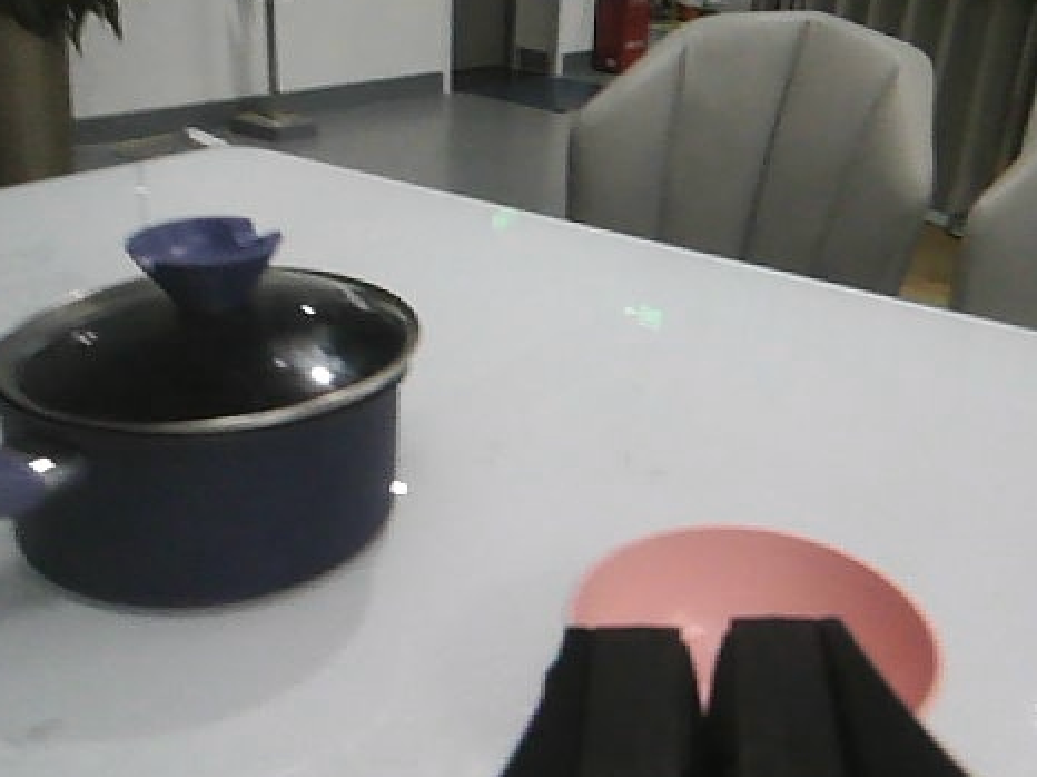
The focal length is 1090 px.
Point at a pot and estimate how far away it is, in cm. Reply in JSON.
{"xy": [199, 415], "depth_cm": 42.1}
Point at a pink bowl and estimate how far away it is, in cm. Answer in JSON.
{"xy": [688, 577], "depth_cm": 44.2}
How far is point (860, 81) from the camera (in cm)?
136.8
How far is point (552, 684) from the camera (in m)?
0.100
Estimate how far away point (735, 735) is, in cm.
9.1
